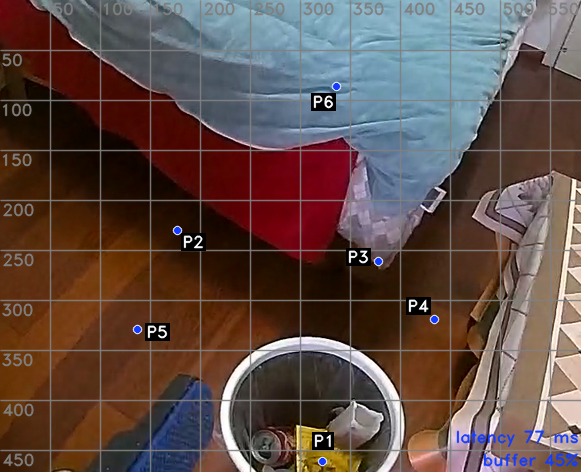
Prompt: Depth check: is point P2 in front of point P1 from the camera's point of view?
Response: No.

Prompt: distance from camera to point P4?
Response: 43.0 inches.

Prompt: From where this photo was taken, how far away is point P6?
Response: 30.6 inches.

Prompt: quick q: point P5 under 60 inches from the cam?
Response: Yes.

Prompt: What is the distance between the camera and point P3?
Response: 38.1 inches.

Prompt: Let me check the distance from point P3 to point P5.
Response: 21.0 inches.

